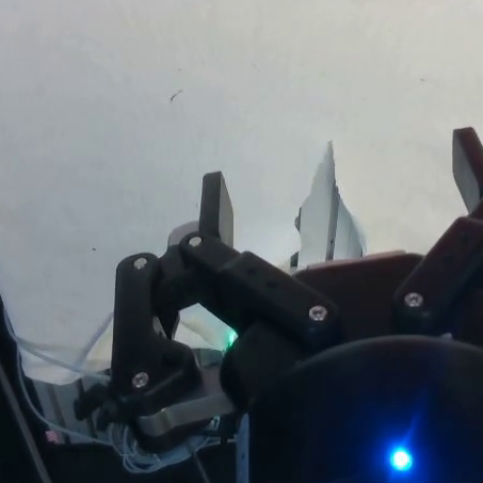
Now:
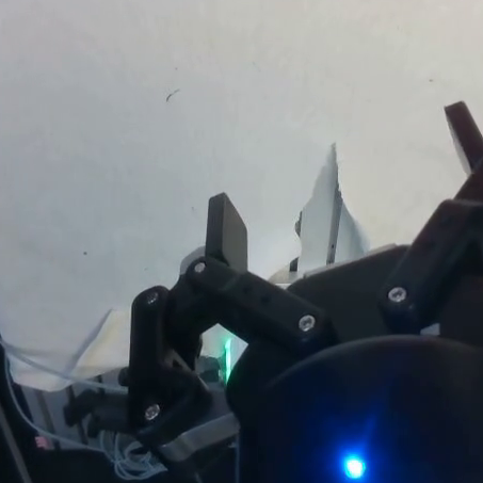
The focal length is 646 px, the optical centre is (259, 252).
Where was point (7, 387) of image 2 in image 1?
[20, 382]
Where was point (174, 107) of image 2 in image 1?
[177, 107]
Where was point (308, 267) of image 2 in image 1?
[308, 261]
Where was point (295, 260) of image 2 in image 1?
[296, 255]
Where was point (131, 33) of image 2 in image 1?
[136, 37]
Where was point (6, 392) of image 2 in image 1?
[20, 389]
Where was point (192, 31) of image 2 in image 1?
[194, 34]
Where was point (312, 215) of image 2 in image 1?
[311, 211]
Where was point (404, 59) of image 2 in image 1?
[396, 59]
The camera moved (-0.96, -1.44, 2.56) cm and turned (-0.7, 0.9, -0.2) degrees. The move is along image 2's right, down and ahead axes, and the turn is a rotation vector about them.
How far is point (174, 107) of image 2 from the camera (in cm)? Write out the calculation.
In image 1: (177, 107)
Lens distortion: small
Corrected for the turn = (177, 107) rotated by (0.7, -0.9, 0.2) degrees = (167, 98)
Shift in y = 98 - 107 = -9 px, too small to triangulate
Depth by eye ~ 58.0 cm
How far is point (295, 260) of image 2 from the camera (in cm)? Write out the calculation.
In image 1: (296, 255)
Lens distortion: small
Corrected for the turn = (296, 255) rotated by (0.7, -0.9, 0.2) degrees = (286, 247)
Shift in y = 247 - 260 = -13 px
Pixels from centre = 247 - 252 = -5 px
Depth = (focal length * move down - pixels from centre * move ahead) / shift = (646 * (-1.44) - (-5) * 2.56) / (-13) = (-930.24 - (-12.8)) / (-13) = -917.44 / (-13) = 70.6 cm
